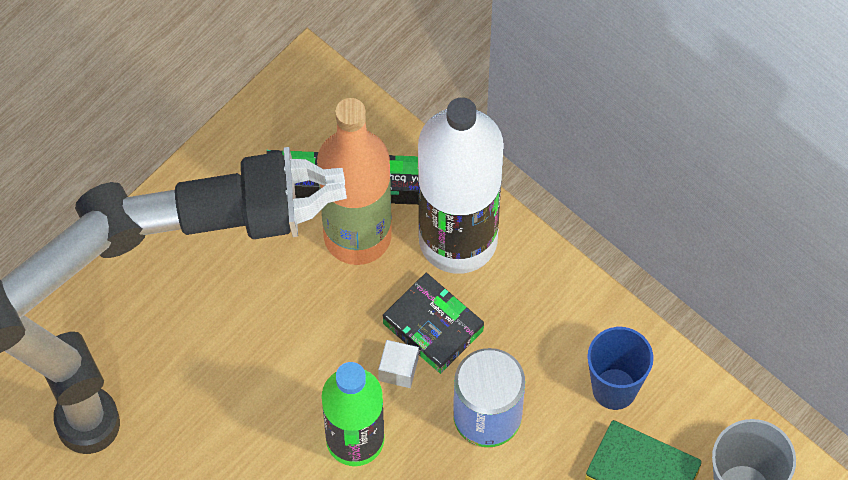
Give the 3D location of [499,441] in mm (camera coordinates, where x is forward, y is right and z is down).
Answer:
(2821, 81, 215)

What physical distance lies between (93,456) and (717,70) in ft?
2.971

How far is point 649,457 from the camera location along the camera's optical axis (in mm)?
2794

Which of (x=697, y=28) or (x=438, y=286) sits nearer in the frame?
(x=438, y=286)

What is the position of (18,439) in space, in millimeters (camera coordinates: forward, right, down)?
(2841, -436, 214)

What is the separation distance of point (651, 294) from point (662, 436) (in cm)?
98.0

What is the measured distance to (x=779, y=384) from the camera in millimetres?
3753

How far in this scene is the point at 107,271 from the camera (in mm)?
2921

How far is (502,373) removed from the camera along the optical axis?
2.754 metres

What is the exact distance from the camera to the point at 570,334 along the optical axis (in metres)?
2.890

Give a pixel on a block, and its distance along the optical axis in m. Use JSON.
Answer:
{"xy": [398, 364], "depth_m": 2.838}

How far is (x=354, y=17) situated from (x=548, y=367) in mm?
1241

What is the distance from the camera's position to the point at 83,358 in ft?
8.783

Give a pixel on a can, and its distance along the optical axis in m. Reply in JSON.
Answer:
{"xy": [488, 397], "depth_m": 2.743}

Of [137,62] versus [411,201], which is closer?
[411,201]

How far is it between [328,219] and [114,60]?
3.948 feet

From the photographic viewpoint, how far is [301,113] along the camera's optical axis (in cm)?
300.1

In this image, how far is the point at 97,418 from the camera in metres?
2.795

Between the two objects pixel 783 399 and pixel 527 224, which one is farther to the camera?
pixel 783 399
